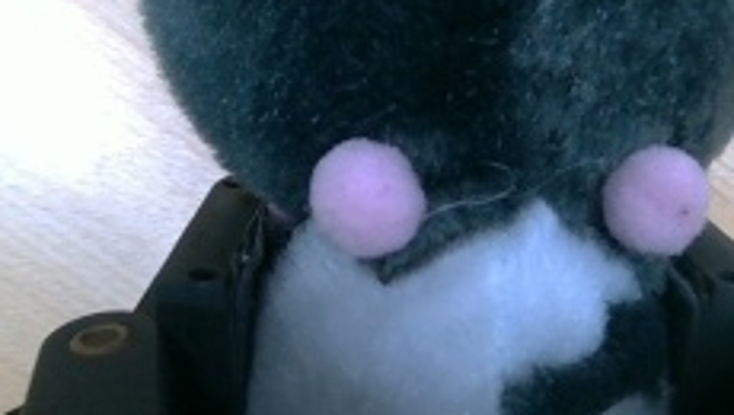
**Guess how far the small plush toy near (486, 84) is from the lens.**
approximately 6.2 cm

**how far the spot at (106, 250) from the small plush toy near (486, 84)**
approximately 10.8 cm

**Compute the depth of the spot at (138, 250) in camera coordinates.**
approximately 14.6 cm

**how far away is the spot at (106, 250) from the camera in this shot**
approximately 14.6 cm

**the camera and the spot at (550, 349) less than 10 cm apart? Reply YES or NO.**
YES

